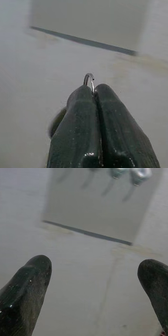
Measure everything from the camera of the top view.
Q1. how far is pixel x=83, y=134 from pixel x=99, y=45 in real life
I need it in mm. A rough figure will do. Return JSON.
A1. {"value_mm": 381}

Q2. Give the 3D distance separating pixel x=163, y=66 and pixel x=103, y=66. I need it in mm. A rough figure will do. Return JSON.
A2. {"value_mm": 123}

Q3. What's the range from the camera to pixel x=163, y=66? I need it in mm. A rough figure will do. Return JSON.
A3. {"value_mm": 382}

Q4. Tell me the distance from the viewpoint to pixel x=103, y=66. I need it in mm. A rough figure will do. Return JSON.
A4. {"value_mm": 434}

